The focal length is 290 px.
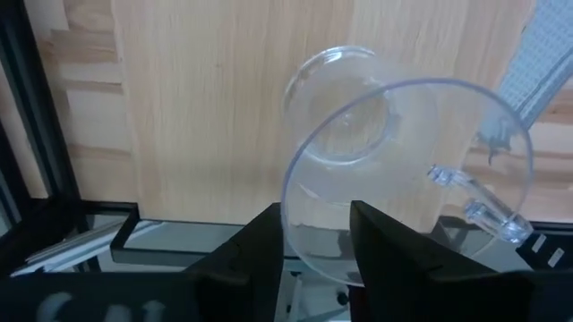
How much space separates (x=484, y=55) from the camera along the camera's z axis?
149 millimetres

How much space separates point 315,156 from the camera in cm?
16.5

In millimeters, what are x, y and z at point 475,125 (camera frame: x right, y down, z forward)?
(110, -23, 169)

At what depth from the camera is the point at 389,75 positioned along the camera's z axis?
0.482 ft

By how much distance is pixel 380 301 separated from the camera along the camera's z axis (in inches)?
3.12

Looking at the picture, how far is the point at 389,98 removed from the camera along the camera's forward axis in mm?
155

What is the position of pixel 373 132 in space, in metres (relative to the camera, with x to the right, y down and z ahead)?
(0.048, -0.018, 0.164)

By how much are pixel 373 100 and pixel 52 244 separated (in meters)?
0.339

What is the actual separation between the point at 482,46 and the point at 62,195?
407 mm

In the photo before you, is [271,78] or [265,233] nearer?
[265,233]

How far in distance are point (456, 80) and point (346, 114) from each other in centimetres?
5.9

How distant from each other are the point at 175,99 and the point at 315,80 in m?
0.072

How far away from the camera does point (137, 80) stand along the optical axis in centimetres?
14.1

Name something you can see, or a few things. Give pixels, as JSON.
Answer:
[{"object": "small clear cup", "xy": [404, 179]}, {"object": "handle", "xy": [474, 201]}]

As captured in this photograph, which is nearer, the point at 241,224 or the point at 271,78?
the point at 271,78

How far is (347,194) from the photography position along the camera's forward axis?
0.563 feet

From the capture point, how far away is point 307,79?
5.79 inches

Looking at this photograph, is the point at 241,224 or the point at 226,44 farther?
the point at 241,224
